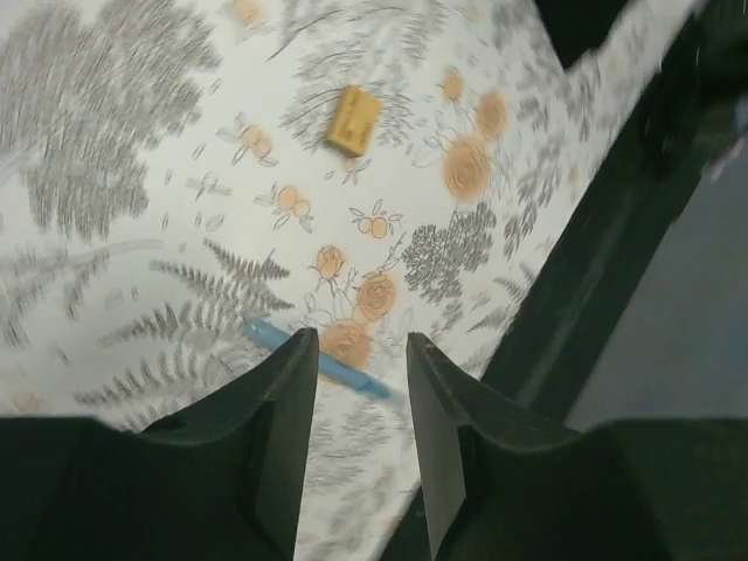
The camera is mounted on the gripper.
How far is the blue-capped white pen beyond where the jaws currently end, along the gripper axis?
Answer:
Looks like 6.0 centimetres.
For alignment with the blue-capped white pen, is a left correction of the hand required? True or false?
Answer:
True.
